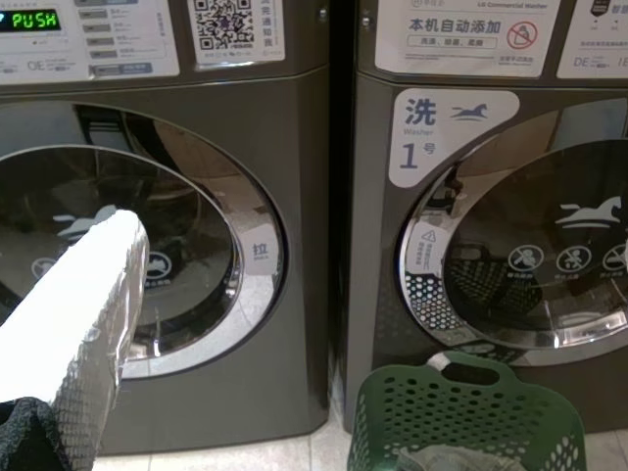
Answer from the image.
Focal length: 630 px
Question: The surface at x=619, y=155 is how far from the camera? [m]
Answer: about 0.829 m

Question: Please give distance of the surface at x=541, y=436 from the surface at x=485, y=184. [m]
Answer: about 0.558 m

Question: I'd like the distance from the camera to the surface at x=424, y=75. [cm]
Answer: about 73.4 cm

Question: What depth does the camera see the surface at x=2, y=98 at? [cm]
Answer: about 73.3 cm

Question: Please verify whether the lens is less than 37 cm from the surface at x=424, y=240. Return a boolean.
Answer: false

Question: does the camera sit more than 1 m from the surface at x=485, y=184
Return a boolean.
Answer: false

